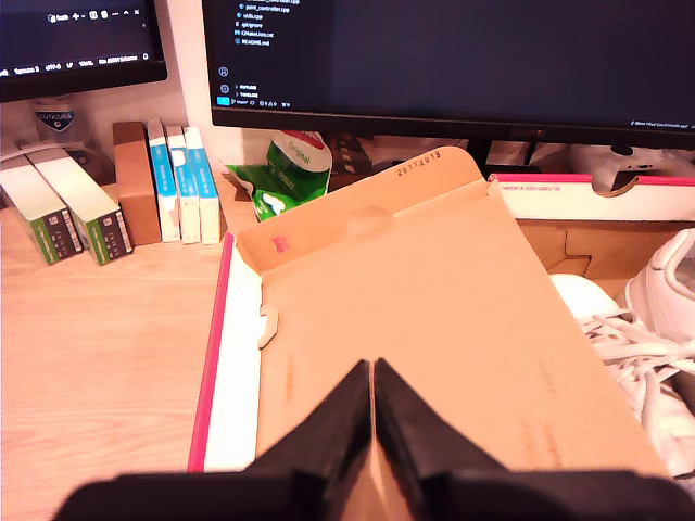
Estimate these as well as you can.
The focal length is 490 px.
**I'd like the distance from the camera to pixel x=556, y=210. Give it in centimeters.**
approx. 40.9 centimeters

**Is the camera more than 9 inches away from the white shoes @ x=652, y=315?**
yep

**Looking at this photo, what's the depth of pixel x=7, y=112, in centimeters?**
approx. 48.5 centimeters

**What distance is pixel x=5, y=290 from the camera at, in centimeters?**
approx. 40.3 centimeters

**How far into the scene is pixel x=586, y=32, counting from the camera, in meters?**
approx. 0.393 meters

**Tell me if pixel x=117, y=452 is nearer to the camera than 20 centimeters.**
nope

